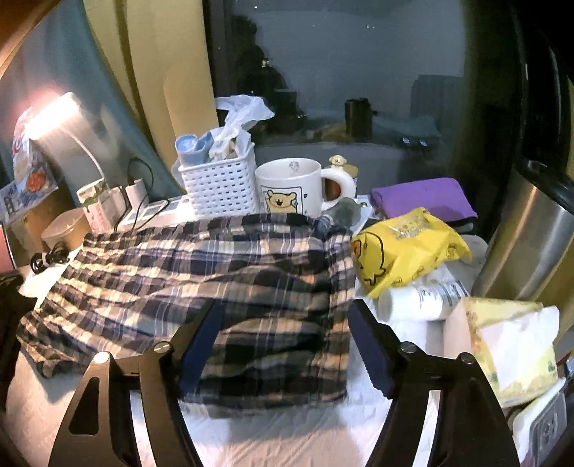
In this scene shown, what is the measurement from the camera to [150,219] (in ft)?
1.140

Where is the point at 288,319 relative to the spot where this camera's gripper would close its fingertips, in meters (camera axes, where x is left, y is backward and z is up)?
(-0.002, -0.024, -0.015)

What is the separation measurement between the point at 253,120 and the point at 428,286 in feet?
1.060

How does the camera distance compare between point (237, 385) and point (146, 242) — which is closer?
point (237, 385)

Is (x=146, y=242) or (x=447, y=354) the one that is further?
(x=146, y=242)

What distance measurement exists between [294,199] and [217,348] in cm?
21.0

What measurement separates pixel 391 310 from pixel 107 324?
0.261m

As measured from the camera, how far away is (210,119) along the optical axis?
0.300 m

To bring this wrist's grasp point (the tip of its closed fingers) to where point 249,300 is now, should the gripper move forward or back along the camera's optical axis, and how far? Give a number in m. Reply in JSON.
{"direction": "forward", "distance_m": 0.035}

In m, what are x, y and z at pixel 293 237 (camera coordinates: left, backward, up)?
(-0.008, -0.205, 0.009)

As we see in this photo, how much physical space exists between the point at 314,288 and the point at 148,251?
0.222 meters

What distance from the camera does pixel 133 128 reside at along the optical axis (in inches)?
10.74

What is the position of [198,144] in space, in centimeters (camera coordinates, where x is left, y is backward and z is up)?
(10.9, -24.5, 12.9)

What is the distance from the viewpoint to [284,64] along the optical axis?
30.3 cm

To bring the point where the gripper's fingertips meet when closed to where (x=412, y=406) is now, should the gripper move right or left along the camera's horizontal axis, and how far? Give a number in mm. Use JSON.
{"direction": "right", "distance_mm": 36}

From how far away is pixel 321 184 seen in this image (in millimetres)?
305

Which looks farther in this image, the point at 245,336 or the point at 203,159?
the point at 203,159

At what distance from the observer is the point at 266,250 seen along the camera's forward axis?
0.691 ft

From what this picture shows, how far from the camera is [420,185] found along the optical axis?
0.334 meters

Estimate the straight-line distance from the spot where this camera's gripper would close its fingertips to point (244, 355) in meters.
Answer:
0.046

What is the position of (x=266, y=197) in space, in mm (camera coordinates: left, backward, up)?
(26, -300, 68)

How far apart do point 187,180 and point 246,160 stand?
0.086 metres

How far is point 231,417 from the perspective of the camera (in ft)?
0.430

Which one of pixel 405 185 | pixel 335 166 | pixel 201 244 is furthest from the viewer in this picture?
pixel 405 185

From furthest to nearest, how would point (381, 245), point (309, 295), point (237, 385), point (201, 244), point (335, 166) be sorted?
point (335, 166), point (201, 244), point (381, 245), point (309, 295), point (237, 385)

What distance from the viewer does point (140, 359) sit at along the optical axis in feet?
0.198

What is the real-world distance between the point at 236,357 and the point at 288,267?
87 millimetres
